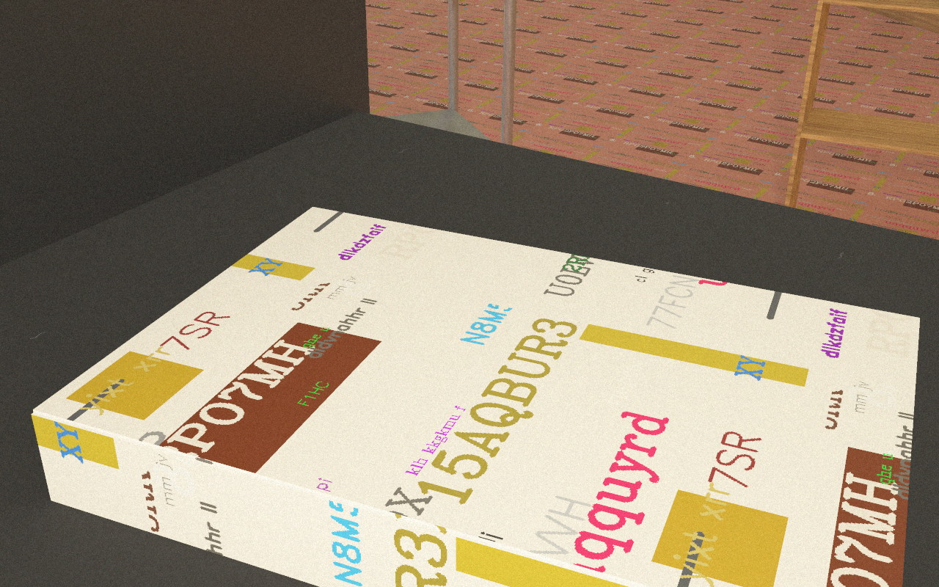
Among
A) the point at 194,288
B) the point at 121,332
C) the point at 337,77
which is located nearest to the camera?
the point at 121,332

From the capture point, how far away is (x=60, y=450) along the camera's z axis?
0.31 m

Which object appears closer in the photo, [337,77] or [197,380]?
[197,380]

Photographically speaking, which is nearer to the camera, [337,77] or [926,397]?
[926,397]

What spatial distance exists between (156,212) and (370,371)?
0.24m

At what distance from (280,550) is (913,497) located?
0.20 metres

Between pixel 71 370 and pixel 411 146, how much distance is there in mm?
270

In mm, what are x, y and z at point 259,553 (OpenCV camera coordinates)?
(-60, 74, 297)

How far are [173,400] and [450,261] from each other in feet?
0.41

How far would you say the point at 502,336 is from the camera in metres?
0.35

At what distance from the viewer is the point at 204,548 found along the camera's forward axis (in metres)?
0.30

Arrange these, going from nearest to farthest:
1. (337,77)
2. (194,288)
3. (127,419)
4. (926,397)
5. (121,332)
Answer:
1. (127,419)
2. (926,397)
3. (121,332)
4. (194,288)
5. (337,77)

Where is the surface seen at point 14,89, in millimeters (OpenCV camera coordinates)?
(-196, -88, 449)

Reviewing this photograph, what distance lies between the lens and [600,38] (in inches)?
149.14

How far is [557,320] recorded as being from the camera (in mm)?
359

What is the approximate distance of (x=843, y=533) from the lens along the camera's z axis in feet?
0.87

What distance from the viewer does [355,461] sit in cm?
28.9

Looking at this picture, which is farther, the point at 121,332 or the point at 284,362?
the point at 121,332

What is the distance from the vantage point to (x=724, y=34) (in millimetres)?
3859

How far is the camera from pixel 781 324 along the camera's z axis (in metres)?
0.36

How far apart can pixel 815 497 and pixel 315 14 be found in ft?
1.41

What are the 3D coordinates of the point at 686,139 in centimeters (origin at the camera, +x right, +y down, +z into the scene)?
(59.1, -41.9, 284.5)

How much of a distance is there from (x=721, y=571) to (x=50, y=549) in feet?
0.63
